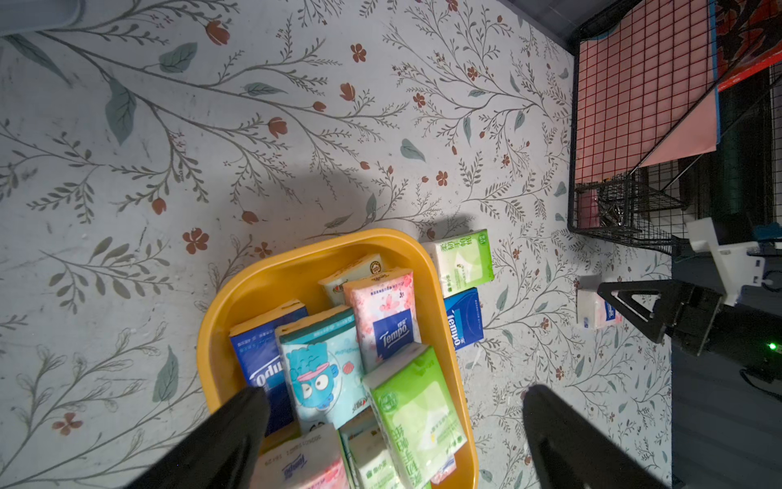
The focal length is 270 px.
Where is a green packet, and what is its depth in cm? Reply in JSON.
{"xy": [465, 263], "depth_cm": 27.4}
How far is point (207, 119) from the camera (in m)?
0.202
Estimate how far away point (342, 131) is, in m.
0.249
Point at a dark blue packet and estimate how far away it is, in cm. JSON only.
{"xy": [464, 318], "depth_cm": 27.4}
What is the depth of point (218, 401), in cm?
14.6
